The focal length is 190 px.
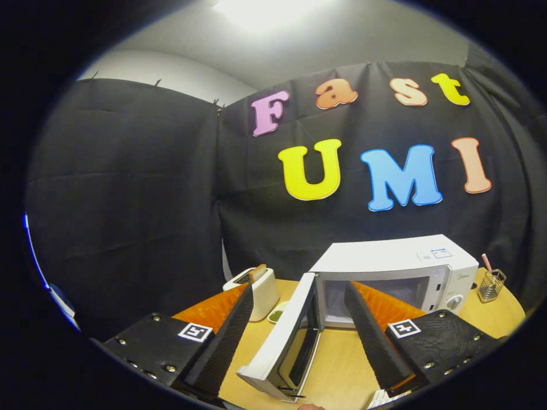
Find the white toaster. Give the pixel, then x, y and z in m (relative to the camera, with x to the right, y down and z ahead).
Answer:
(259, 290), at (-0.051, 0.304, 0.525)

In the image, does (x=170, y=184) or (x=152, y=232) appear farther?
(x=170, y=184)

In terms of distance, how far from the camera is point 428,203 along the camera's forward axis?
574 millimetres

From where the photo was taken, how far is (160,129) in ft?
2.60

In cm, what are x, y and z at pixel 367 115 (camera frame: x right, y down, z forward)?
(42.4, -49.6, 70.2)

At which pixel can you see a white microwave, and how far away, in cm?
[407,267], 27.7 cm

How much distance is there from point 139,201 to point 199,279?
21.76 inches

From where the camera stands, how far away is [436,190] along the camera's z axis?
1.814ft

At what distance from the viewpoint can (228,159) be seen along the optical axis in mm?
1092

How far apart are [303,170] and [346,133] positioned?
0.962 feet

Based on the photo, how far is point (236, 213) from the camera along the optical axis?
1.06 metres

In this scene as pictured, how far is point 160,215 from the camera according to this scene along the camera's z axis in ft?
2.58

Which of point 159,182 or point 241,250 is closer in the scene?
point 159,182

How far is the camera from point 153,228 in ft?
2.43

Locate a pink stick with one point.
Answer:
(487,263)

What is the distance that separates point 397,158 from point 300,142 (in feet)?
1.58

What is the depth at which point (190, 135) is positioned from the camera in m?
0.97

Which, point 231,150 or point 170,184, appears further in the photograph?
point 231,150

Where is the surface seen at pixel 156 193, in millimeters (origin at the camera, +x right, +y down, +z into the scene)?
(-570, -67, 781)

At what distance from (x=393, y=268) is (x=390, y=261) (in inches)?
1.60
